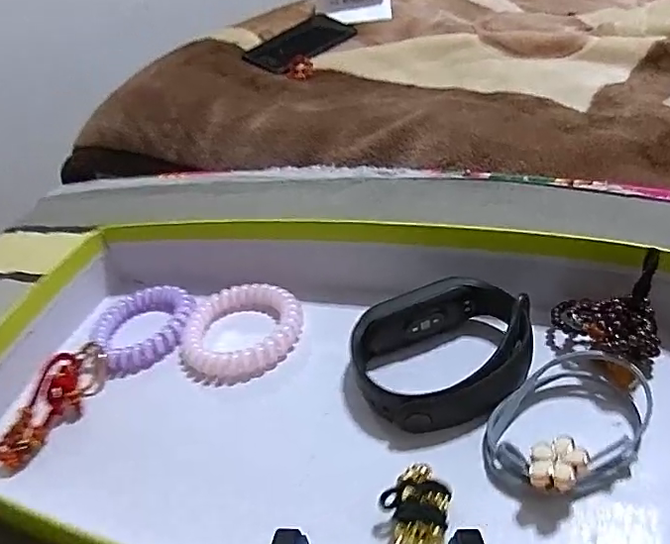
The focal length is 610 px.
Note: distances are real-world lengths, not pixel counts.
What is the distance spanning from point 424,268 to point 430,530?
0.113 meters

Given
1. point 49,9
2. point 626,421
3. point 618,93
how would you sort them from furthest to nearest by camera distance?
point 49,9, point 618,93, point 626,421

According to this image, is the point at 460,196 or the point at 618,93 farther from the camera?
the point at 618,93

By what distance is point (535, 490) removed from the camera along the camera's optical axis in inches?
6.35

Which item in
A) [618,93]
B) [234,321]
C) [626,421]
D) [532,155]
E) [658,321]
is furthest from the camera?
[618,93]

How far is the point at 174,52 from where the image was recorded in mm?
857

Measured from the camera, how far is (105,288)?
305 mm

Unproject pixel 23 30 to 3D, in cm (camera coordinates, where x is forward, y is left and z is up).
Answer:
(126.5, 74.6, 62.0)

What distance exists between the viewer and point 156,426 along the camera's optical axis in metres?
0.216

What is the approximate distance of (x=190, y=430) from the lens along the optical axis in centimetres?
21.0

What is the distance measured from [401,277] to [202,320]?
0.278 feet

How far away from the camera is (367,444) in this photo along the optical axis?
7.42 inches

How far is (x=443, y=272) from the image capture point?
0.235 meters

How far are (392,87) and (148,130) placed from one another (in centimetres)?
30.8

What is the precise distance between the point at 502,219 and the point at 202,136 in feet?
1.602

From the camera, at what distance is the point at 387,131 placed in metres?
0.542

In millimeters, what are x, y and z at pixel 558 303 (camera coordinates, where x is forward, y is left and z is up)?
(217, -83, -10)

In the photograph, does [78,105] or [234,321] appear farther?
[78,105]

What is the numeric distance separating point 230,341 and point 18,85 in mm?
1386

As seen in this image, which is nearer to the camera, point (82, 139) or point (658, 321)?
point (658, 321)

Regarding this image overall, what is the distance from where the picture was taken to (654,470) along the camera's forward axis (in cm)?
15.8

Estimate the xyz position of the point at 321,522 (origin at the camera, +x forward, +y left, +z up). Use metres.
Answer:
(0.168, 0.004, -0.073)

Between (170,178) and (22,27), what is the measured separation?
1195 millimetres
